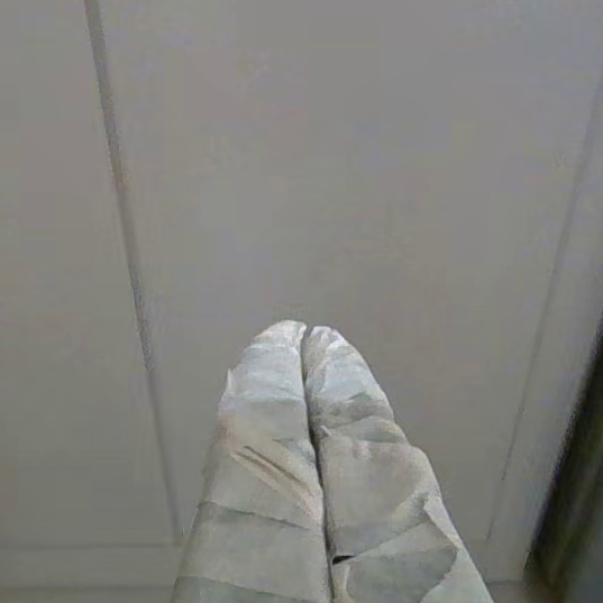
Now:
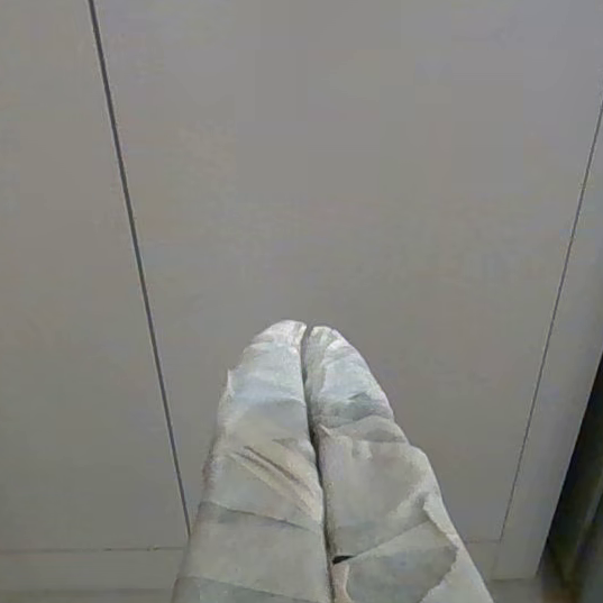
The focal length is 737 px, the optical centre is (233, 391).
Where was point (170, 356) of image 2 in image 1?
[159, 354]
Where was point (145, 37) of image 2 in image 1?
[140, 32]
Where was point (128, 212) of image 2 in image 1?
[120, 208]
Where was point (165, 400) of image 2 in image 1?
[154, 397]
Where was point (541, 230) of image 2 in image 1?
[533, 235]
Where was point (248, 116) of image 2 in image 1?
[243, 114]
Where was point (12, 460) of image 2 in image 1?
out of view
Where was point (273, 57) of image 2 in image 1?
[269, 56]
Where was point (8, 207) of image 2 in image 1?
out of view
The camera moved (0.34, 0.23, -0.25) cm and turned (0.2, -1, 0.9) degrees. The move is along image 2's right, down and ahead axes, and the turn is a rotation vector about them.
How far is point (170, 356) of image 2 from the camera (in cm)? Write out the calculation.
Same point in image 1: (159, 354)
Lens distortion: small
Without the rotation = (159, 354) rotated by (-0.2, 1, -0.9) degrees = (171, 358)
Disparity in y = 358 − 356 = 2 px, too small to triangulate
Estimated depth ≈ 98.4 cm
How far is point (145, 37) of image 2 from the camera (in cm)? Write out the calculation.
Same point in image 1: (140, 32)
Lens distortion: small
Without the rotation = (140, 32) rotated by (-0.2, 1, -0.9) degrees = (148, 37)
Disparity in x = 148 − 145 = 3 px, too small to triangulate
Estimated depth ≈ 74.0 cm
